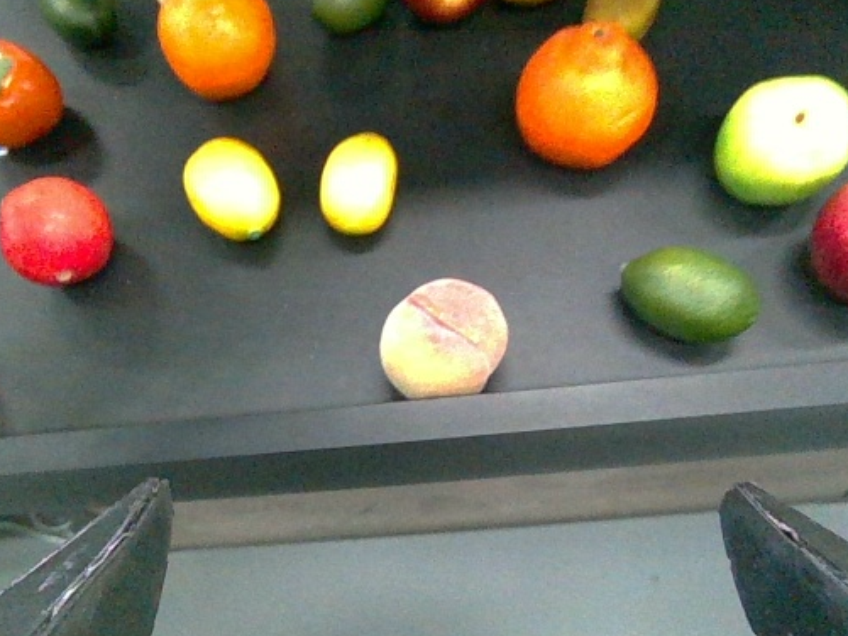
Prompt: How far is the green apple from where the picture was taken? Tell me briefly.
Response: The depth is 0.419m.

Prompt: narrower than 0.082m, the dark green fruit at 689,295? Answer yes or no.
Response: yes

Prompt: From the image, estimate how long the dark green fruit at 689,295 really is. Tell me briefly.
Response: Somewhere around 0.080m.

Prompt: Identify the one closer to the camera: the dark green fruit at 689,295 or the red fruit at 56,229. Tell me briefly.
Response: Pretty sure it's the dark green fruit.

